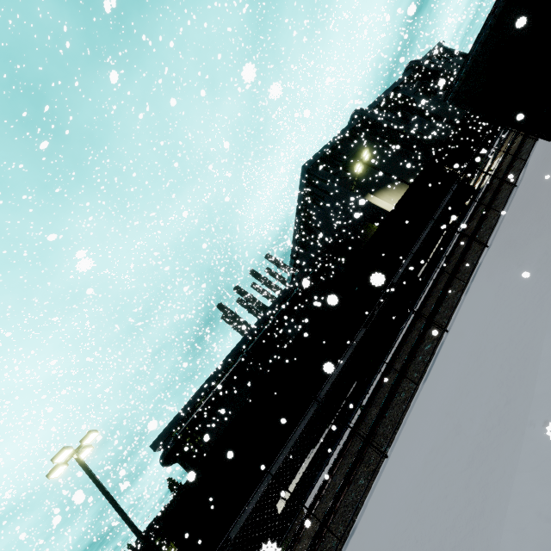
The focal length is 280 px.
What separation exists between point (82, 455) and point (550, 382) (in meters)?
19.4

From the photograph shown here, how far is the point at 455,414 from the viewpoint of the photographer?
545cm

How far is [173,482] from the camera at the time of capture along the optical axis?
7712 cm

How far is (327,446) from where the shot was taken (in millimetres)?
12969

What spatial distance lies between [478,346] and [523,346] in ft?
3.37

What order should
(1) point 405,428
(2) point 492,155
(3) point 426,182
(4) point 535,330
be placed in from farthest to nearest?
(2) point 492,155
(3) point 426,182
(1) point 405,428
(4) point 535,330

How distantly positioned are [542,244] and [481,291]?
182cm

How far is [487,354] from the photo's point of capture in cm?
588

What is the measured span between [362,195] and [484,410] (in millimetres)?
27070

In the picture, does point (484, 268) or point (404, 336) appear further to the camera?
point (404, 336)

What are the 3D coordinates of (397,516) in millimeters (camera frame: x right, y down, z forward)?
(2232, 4424, 5047)

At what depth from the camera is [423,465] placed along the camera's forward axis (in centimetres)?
531

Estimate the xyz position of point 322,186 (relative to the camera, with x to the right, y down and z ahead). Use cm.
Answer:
(550, -1044, 3228)

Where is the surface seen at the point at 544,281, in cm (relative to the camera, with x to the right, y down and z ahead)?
(589, 14, 603)

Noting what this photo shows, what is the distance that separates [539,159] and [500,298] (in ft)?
30.6

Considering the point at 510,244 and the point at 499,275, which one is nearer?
the point at 499,275

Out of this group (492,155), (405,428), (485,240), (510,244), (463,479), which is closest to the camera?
(463,479)

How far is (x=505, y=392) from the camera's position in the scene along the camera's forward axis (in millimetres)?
4949

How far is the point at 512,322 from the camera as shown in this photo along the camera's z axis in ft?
19.5

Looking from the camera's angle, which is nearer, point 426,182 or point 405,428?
point 405,428

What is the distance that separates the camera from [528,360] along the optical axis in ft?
16.4

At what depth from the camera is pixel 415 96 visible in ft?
132

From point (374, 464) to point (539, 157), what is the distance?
556 inches
